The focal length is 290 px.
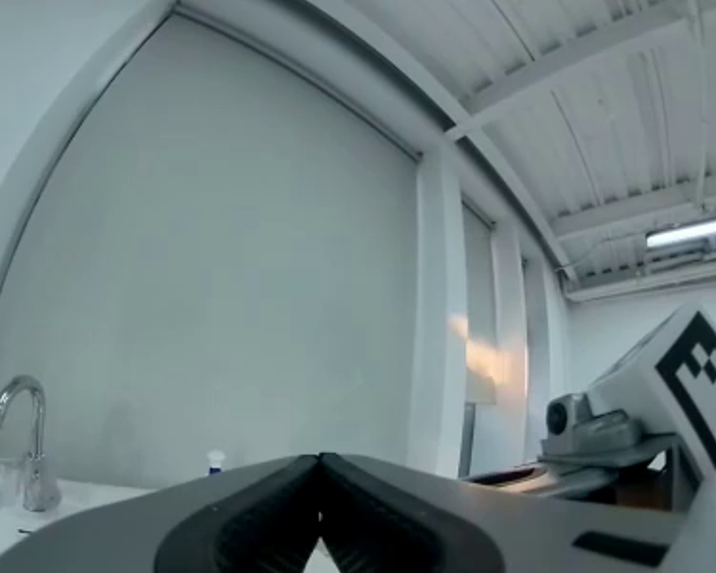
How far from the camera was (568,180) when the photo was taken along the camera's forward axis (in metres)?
2.161

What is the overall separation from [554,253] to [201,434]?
3.418 m

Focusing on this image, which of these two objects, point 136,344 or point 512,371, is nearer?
point 136,344

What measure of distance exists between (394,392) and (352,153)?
3.628 ft

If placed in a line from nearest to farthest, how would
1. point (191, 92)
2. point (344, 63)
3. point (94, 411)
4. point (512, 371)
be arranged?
1. point (94, 411)
2. point (191, 92)
3. point (344, 63)
4. point (512, 371)

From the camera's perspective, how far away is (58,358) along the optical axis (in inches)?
17.43

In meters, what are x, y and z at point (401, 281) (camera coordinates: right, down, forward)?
(0.206, -0.024, 1.353)

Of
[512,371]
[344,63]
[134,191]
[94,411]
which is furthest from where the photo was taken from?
[512,371]

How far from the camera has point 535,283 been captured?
8.836ft

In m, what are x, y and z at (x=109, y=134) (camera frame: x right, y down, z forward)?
(-0.709, -0.480, 0.626)

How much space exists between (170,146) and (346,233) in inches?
28.11

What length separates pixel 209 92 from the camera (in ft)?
2.907

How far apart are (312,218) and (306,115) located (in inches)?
20.71

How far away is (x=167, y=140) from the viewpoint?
0.748 meters

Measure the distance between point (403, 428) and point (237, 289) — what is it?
90.5 cm

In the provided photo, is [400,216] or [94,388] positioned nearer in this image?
[94,388]

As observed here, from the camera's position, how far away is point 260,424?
0.749 meters

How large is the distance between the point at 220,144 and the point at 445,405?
1336 mm

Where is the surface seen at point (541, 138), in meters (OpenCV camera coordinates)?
(1.323, -1.077, 1.845)

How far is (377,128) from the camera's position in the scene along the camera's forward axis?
1.538 m

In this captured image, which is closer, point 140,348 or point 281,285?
point 140,348

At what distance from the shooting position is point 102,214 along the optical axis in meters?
0.584

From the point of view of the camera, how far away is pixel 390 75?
145.5 cm
